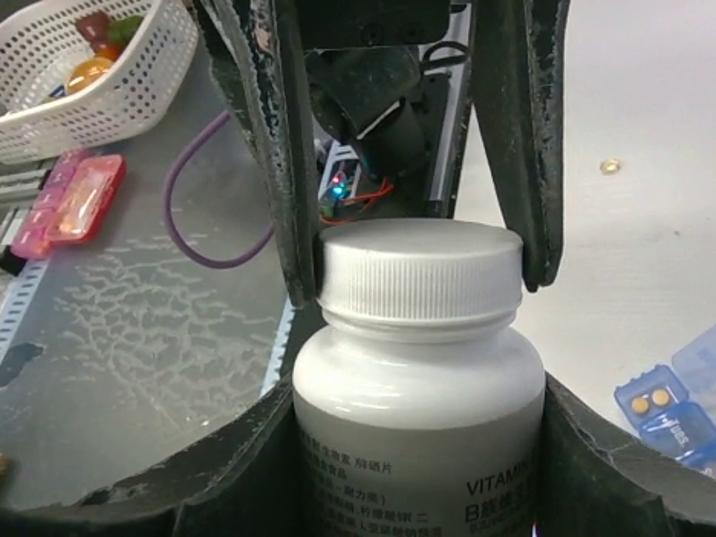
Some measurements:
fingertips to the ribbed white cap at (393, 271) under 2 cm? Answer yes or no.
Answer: No.
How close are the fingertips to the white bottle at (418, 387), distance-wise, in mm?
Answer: 52
